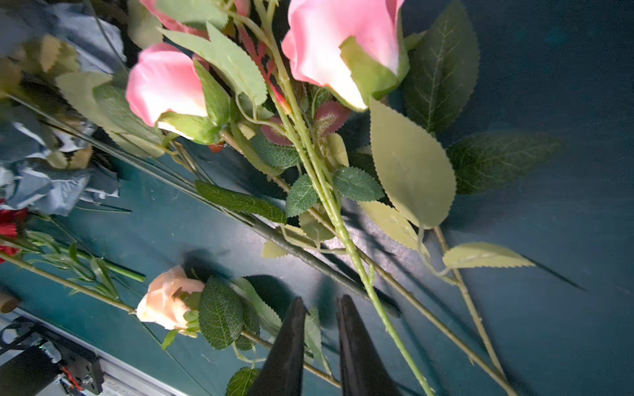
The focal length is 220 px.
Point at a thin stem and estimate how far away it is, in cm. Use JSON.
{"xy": [247, 334], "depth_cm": 19.4}
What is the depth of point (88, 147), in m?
0.194
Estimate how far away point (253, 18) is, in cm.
12.7
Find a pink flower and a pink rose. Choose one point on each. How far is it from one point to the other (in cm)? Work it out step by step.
Pink flower: at (163, 88), depth ≈ 12.9 cm
Pink rose: at (159, 308), depth ≈ 18.4 cm
Gap in the image plane ≈ 15.3 cm
Depth gap = 18.4 - 12.9 = 5.5 cm
Distance = √(gap in the image plane² + depth gap²) = √(15.3² + 5.5²) = 16.3 cm
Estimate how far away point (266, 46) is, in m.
0.116
